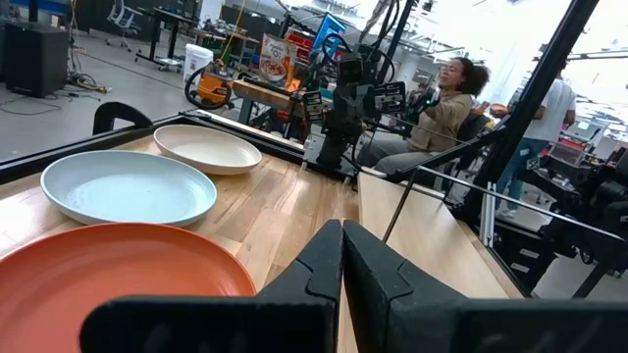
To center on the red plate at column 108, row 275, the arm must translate left.
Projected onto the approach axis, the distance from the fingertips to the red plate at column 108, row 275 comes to 5.8 inches.
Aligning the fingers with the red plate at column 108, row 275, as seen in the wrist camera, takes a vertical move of 5.0 inches down.
